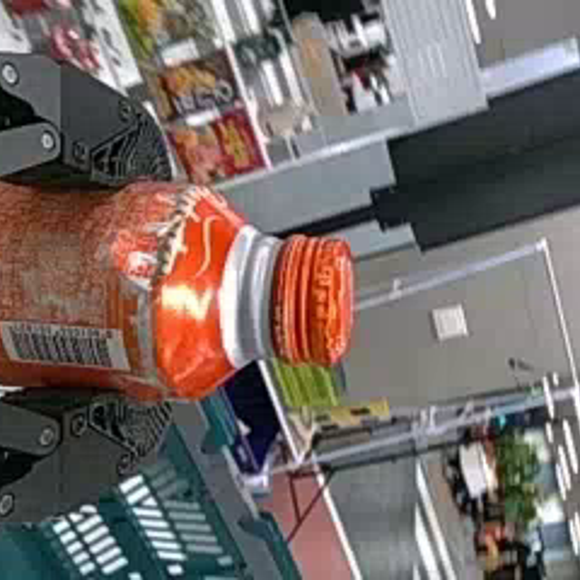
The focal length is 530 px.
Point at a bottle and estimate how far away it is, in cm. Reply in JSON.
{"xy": [124, 291], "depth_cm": 13.2}
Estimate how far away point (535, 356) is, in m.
2.178
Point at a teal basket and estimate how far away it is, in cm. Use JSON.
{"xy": [177, 525], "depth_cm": 48.8}
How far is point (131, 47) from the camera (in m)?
1.299
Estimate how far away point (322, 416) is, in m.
2.380
